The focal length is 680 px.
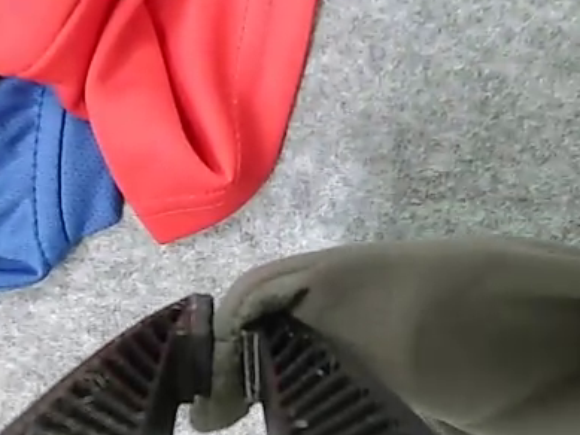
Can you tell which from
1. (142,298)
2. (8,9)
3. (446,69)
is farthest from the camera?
(142,298)

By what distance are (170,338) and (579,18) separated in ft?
0.412

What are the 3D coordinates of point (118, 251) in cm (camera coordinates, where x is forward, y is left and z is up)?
(19.1, 4.9, -1.0)

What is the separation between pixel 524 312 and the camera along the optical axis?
0.158 m

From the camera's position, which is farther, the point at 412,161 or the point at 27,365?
the point at 27,365

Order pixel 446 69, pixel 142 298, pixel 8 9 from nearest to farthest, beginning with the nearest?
pixel 8 9
pixel 446 69
pixel 142 298

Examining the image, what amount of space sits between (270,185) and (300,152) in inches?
0.48

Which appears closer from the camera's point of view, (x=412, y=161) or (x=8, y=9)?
(x=8, y=9)

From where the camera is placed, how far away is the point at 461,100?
0.174m

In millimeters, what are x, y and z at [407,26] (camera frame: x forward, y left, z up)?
(171, -29, 48)

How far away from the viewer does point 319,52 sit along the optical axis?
17.4 cm

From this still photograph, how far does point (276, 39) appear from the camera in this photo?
6.62 inches

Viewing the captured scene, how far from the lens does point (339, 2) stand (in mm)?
170

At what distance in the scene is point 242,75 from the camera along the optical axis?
0.554ft

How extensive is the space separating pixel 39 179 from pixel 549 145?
0.131 m

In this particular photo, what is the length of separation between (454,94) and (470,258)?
0.046 m

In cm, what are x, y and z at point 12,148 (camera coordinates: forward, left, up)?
(16.9, 7.1, 1.8)

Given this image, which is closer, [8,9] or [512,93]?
[8,9]

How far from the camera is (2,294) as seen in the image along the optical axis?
0.646ft

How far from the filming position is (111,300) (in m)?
0.195

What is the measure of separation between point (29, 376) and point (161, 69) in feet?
0.344

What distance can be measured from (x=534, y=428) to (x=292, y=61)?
10.5 centimetres

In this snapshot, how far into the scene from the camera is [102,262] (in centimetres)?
19.2
